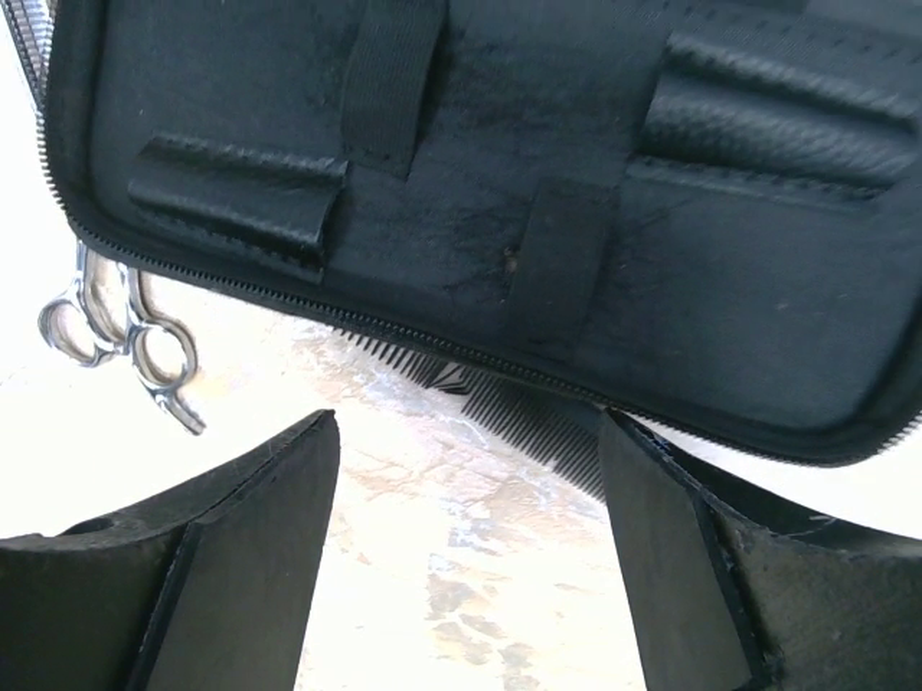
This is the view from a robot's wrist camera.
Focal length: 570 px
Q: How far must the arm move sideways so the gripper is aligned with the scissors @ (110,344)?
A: 0.128 metres left
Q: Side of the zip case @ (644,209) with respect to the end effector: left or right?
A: right
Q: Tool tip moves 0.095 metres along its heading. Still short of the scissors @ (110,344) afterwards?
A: no
